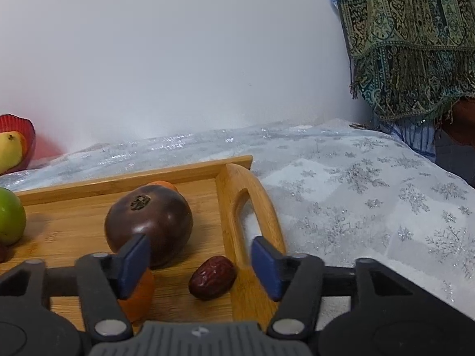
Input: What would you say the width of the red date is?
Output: Looks like 1.2in.
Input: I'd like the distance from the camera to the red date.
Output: Looks like 6.9in.
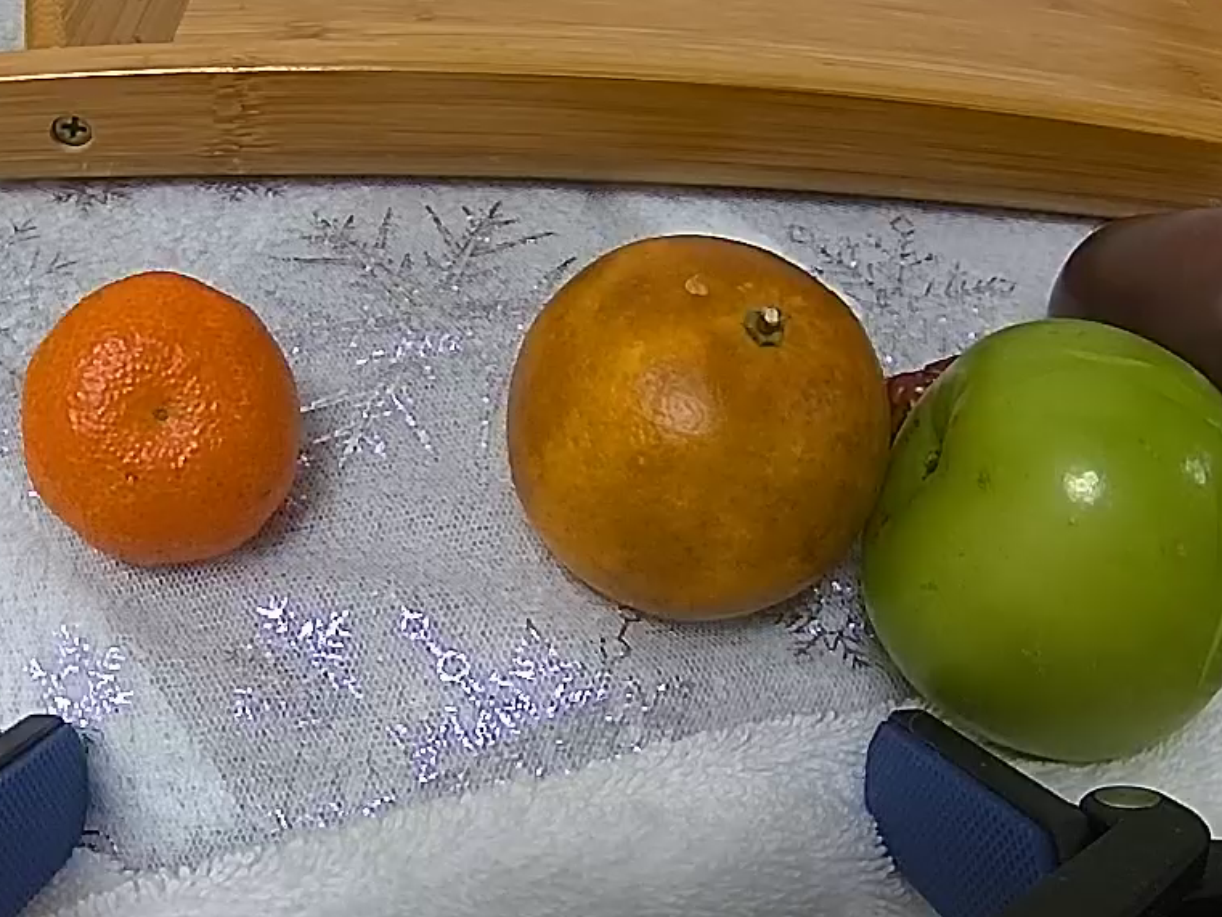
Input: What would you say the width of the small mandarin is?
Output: Looks like 1.6in.
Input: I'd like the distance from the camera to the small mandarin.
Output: Looks like 6.2in.
